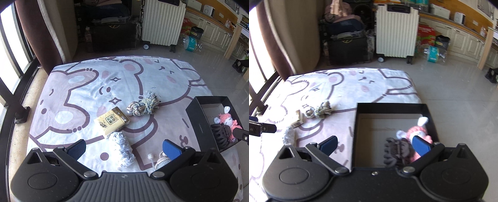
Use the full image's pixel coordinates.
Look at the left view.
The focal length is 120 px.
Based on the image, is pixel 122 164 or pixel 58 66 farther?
pixel 58 66

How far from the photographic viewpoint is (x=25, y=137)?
1.071 ft

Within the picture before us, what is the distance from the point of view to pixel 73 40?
619 millimetres

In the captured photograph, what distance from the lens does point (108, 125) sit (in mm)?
280

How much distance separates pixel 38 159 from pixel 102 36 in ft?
2.914

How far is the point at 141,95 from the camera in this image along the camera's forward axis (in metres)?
0.369

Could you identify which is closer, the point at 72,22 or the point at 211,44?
the point at 72,22

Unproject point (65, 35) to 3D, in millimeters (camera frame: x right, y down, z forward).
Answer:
(-292, -392, 432)

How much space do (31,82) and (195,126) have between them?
0.808 metres

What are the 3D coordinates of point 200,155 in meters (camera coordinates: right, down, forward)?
(0.065, 0.036, 0.078)

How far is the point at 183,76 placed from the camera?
1.457ft

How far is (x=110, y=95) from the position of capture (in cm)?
36.5

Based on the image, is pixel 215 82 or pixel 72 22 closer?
pixel 72 22

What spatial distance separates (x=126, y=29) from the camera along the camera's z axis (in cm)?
70.2

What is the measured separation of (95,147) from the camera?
0.276 meters

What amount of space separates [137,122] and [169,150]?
7.88 inches

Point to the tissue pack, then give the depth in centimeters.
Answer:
(111, 122), 28.4 centimeters

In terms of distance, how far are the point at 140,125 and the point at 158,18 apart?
2.920 feet
